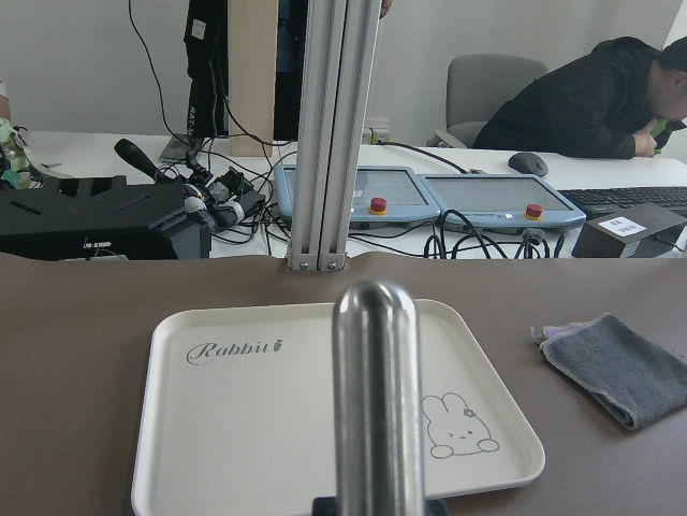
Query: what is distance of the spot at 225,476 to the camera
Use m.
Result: Close to 0.356 meters.
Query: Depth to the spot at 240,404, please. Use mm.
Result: 412 millimeters from the camera.
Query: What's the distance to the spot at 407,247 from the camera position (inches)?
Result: That's 33.4 inches.
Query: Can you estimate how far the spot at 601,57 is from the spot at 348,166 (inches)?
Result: ~52.0 inches
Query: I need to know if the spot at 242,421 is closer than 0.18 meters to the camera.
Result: No.
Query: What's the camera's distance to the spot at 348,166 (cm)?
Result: Approximately 51.9 centimeters.
